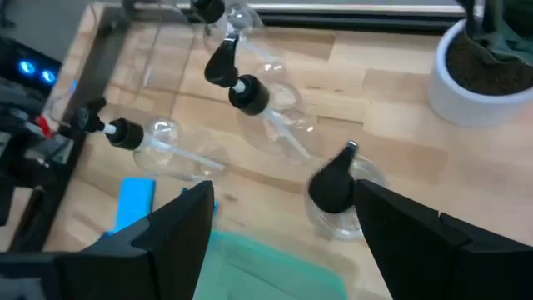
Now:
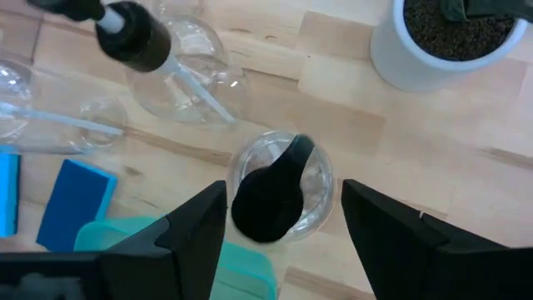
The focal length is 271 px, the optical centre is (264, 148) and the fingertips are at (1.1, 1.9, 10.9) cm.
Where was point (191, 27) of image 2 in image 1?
[280, 87]
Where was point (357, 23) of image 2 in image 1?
[411, 74]
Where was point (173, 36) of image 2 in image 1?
[270, 93]
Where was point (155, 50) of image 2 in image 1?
[259, 102]
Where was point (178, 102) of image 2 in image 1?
[270, 136]
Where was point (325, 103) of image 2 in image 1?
[387, 140]
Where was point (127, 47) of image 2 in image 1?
[244, 100]
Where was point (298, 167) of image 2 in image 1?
[345, 159]
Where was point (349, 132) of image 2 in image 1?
[410, 163]
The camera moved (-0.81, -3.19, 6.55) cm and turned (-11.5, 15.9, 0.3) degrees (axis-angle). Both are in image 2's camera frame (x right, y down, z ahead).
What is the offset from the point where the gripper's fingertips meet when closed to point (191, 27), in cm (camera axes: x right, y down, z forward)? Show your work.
Same point in image 1: (280, 87)
Lens distortion: small, but the parallax is too slight for a reliable depth
Depth ≈ 17.2 cm
Right of the camera = (x − centre x) × depth ÷ focal length = (191 − 264) × 17.2 ÷ 271 = -4.6 cm
Down from the camera = (y − centre y) × depth ÷ focal length = (27 − 148) × 17.2 ÷ 271 = -7.7 cm
Offset = (right, down, depth) − fingertips = (-4.6, -7.7, 17.2) − (1.1, 1.9, 10.9) = (-5.7, -9.6, 6.3) cm
Would closing now pinch that exact spot? no
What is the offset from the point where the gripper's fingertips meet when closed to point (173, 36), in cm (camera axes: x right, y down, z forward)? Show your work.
Same point in image 1: (270, 93)
Lens distortion: small
Without the rotation = (270, 93) rotated by (11.5, -15.9, -0.3) degrees = (190, 30)
Parallax in x = 190 − 173 = 17 px
Pixels from centre = 190 − 264 = -74 px
Depth = (focal length × move right − pixels from centre × move ahead) ÷ parallax = (271 × (-0.81) − (-74) × 6.55) ÷ 17 = (-219.51 − (-484.7)) ÷ 17 = 265.19 ÷ 17 = 15.6 cm
Right of the camera = (x − centre x) × depth ÷ focal length = (173 − 264) × 15.6 ÷ 271 = -5.2 cm
Down from the camera = (y − centre y) × depth ÷ focal length = (36 − 148) × 15.6 ÷ 271 = -6.4 cm
Offset = (right, down, depth) − fingertips = (-5.2, -6.4, 15.6) − (1.1, 1.9, 10.9) = (-6.3, -8.3, 4.7) cm
Would closing now pinch that exact spot? no
